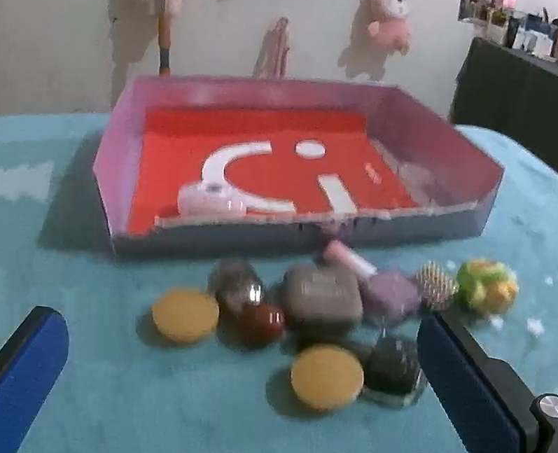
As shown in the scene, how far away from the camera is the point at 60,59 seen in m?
1.174

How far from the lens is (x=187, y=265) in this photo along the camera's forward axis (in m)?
0.292

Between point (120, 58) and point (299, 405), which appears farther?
point (120, 58)

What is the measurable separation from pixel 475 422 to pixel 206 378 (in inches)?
6.54

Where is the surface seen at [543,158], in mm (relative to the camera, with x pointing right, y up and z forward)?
(851, 196, 1185)

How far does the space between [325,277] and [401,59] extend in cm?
140.9

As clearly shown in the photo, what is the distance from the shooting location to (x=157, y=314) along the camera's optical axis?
234 millimetres

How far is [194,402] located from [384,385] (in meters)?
0.099

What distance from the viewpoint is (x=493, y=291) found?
0.262 meters

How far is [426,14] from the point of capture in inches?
54.12

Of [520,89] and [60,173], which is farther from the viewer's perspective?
[520,89]

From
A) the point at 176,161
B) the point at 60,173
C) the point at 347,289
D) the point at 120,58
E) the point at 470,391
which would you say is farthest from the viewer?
the point at 120,58

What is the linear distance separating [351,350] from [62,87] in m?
1.347

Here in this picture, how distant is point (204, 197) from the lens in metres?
0.314

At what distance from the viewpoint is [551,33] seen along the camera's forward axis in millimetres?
1384

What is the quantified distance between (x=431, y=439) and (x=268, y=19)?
4.349ft

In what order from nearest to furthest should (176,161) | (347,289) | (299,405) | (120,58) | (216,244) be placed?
(299,405) → (347,289) → (216,244) → (176,161) → (120,58)

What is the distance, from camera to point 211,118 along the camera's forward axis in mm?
458

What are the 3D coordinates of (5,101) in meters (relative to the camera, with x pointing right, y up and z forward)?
(-0.914, 0.409, 1.195)

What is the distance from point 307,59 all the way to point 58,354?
141.9cm

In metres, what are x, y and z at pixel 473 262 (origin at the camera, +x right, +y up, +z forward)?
(0.139, -0.027, 0.286)

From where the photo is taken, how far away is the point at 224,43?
1.285m

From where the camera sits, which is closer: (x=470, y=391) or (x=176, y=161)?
(x=470, y=391)
